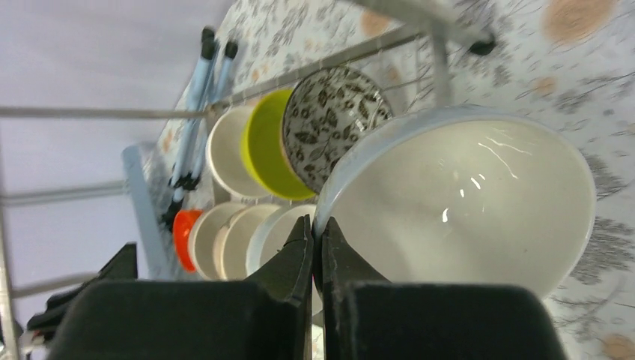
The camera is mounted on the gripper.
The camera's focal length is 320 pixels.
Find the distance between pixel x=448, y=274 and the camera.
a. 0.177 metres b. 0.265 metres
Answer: a
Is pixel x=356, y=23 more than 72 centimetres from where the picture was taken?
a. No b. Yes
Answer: a
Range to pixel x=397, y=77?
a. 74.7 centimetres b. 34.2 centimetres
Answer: b
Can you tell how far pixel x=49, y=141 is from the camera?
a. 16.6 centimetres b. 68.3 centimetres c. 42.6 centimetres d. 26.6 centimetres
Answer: b
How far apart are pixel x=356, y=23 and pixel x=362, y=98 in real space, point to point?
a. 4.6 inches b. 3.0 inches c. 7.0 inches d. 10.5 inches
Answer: a
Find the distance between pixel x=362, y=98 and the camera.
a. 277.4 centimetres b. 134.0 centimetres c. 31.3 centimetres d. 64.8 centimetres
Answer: c
